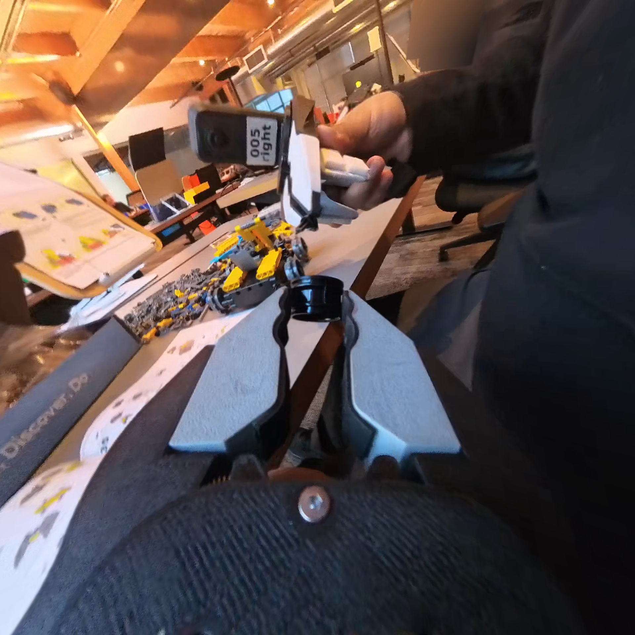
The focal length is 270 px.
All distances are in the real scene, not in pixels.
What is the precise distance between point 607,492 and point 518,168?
3.427 feet

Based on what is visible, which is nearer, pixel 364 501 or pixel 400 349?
pixel 364 501

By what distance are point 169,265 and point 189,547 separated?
2.838ft

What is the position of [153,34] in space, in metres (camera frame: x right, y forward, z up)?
(-2.434, 3.965, 4.211)

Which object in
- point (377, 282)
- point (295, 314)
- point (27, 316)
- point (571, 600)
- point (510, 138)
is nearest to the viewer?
point (571, 600)

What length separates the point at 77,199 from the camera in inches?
25.84

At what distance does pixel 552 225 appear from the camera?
5.64 inches

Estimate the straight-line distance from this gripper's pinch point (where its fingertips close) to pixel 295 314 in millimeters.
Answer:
21

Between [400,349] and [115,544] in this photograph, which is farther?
[400,349]

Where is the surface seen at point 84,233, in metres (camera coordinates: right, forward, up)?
(-0.528, 0.602, 0.190)

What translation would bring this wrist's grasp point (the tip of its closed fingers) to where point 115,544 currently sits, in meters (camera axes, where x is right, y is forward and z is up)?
(-0.036, -0.105, -0.056)

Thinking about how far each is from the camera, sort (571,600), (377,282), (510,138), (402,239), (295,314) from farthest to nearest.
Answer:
(402,239) > (377,282) > (510,138) > (295,314) > (571,600)

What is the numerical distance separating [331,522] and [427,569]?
0.016 metres

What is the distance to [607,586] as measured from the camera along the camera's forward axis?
118 mm

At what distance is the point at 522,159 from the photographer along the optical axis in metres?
0.824

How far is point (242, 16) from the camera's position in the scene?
4874 mm

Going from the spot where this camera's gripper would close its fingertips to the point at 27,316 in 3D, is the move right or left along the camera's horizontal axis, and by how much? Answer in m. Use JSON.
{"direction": "left", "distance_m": 0.381}

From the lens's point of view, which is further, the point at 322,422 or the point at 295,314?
the point at 322,422

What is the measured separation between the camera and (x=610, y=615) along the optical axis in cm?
11.6

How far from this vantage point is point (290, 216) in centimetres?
20.1

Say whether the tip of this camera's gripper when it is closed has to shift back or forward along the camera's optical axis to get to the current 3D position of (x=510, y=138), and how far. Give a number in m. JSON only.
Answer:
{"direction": "forward", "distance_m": 0.138}

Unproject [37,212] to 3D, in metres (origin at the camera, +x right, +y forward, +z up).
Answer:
(-0.590, 0.562, 0.221)

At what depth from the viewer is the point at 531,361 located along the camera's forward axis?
0.510ft

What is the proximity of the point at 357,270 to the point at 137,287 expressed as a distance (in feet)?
2.106

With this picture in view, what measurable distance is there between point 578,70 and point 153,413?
8.49 inches

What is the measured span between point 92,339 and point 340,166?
1.128 ft

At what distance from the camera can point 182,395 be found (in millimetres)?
76
